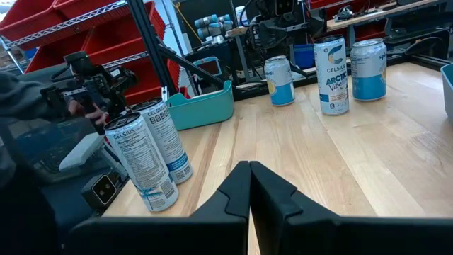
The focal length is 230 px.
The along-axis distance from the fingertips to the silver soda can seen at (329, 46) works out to 14.4 inches.
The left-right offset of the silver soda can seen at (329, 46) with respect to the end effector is 7.2 inches to the right.
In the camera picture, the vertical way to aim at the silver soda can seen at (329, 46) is up.
